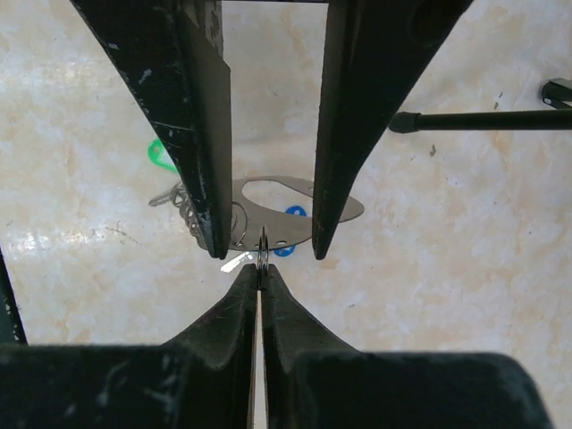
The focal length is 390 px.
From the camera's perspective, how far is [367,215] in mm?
372

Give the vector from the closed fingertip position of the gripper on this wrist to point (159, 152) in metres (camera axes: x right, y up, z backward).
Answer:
(-0.092, 0.072, -0.160)

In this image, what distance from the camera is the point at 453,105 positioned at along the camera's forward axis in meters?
0.361

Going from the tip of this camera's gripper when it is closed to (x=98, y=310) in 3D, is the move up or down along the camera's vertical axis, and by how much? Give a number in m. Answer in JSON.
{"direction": "down", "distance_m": 0.064}

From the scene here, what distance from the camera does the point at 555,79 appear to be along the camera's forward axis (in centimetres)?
36.8

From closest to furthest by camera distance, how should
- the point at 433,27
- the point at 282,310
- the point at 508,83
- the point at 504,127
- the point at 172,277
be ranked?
the point at 433,27 → the point at 282,310 → the point at 504,127 → the point at 172,277 → the point at 508,83

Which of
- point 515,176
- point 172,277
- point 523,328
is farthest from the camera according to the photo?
point 523,328

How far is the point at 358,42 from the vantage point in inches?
2.63

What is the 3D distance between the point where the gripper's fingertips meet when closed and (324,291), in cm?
24.8

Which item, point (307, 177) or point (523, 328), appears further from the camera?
point (523, 328)

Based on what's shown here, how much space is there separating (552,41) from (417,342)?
328mm

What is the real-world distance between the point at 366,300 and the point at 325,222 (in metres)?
0.313

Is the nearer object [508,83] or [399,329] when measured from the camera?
[508,83]

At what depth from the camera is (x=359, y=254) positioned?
38.3 cm

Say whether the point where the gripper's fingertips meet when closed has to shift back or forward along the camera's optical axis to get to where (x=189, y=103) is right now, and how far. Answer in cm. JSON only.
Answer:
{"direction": "back", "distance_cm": 7.0}

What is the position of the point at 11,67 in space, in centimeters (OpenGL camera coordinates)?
(-19.7, 10.5, -26.7)

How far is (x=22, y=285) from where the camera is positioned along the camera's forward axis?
31.1cm

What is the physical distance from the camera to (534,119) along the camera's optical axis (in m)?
0.260

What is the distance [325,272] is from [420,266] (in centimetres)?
10.4

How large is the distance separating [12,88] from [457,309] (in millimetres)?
465

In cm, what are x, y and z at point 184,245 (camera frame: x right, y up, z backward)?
(-8.9, -2.7, -33.6)

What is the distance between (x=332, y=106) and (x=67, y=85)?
27.4 centimetres

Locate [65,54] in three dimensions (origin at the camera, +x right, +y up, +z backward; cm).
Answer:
(-16.0, 11.7, -27.3)

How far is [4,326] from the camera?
315 mm

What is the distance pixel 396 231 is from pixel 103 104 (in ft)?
0.933

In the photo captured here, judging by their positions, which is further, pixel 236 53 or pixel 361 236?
pixel 361 236

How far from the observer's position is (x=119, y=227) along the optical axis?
31.8cm
